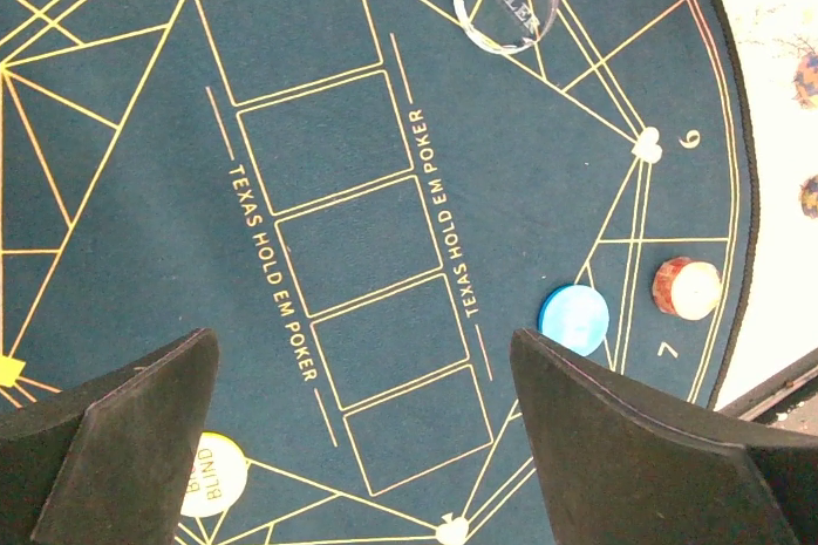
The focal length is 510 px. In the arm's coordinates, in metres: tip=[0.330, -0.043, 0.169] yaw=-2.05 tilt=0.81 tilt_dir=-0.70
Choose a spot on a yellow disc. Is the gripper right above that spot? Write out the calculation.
Yellow disc: at (217, 481)
Where the gripper would land: (312, 278)
Gap right in the picture ≈ -0.057 m
Gap up in the picture ≈ -0.119 m
Picture right, in the arm's axes = (cos(yaw), sin(yaw)) = (cos(-2.05), sin(-2.05)) = (-0.461, -0.887)
Picture up, in the arm's axes = (-sin(yaw), cos(yaw)) = (0.887, -0.461)
Move = gap right * picture right + gap up * picture up = -0.057 * (-0.461, -0.887) + (-0.119) * (0.887, -0.461) = (-0.079, 0.105) m
Target = tip + move = (0.330, -0.043) + (-0.079, 0.105) = (0.251, 0.062) m
Length of the move = sqrt((-0.079)^2 + 0.105^2) = 0.131 m
Lined up (within 0.02 m)? 0.131 >= 0.02, so no
